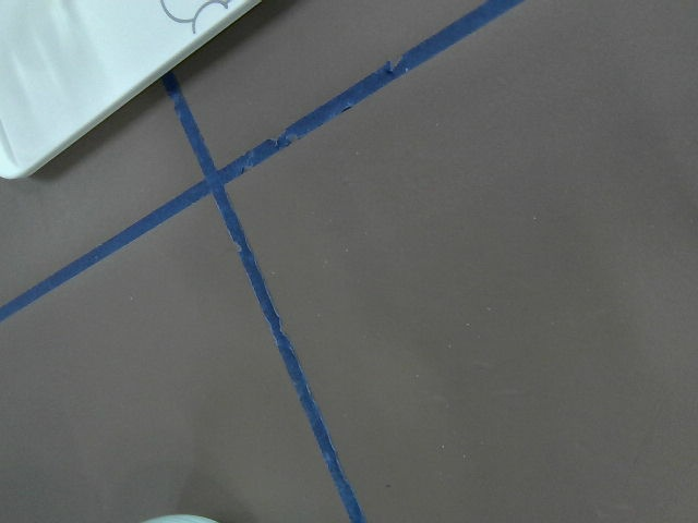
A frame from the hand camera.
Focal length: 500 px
true distance pixel (620, 134) to pixel (628, 62):
3.4 centimetres
farther from lens, pixel (573, 167) or pixel (107, 293):
pixel (107, 293)
pixel (603, 502) depth value:
25.7 centimetres
